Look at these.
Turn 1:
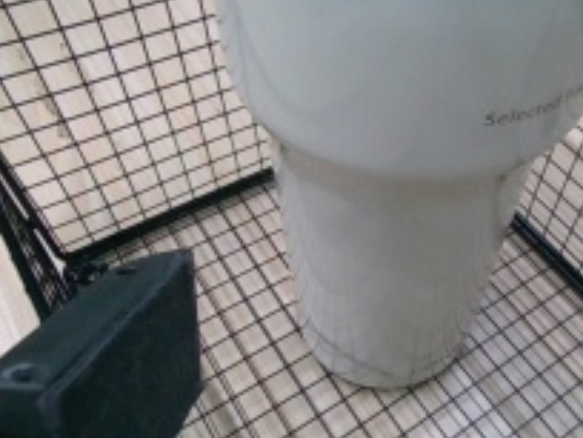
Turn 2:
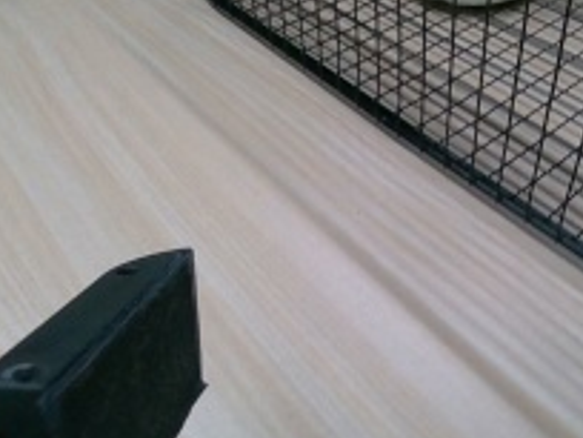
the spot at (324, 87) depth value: 28.3 centimeters.
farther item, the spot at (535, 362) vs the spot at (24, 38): The spot at (24, 38).
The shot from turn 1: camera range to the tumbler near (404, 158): 13.3 centimeters.
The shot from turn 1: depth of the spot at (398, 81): 11.8 centimeters.
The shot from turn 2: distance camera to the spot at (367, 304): 19.9 centimeters.
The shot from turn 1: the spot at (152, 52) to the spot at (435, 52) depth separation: 30.2 centimeters.
